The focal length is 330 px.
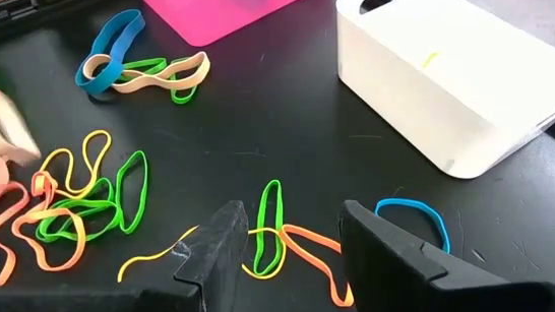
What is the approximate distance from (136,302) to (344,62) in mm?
332

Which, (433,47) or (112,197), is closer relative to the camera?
(112,197)

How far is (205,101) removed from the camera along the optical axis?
0.35 m

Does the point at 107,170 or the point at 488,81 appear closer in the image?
the point at 107,170

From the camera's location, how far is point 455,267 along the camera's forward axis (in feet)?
0.21

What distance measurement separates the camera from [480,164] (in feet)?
0.87

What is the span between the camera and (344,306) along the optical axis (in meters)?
0.23

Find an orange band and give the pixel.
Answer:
(320,262)

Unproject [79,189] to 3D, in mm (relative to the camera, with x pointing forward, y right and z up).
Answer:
(297, -183, -31)

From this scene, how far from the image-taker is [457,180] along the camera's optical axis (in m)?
0.29

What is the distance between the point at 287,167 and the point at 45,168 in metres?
0.24

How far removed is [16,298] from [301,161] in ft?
0.91

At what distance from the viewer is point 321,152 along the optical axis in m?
0.31

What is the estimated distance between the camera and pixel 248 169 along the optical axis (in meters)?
0.30

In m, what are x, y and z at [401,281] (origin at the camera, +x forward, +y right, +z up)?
(0.068, 0.025, -0.026)

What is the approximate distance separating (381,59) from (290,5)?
0.719 ft

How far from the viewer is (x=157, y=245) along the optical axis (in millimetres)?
264

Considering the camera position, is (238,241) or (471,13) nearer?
(238,241)
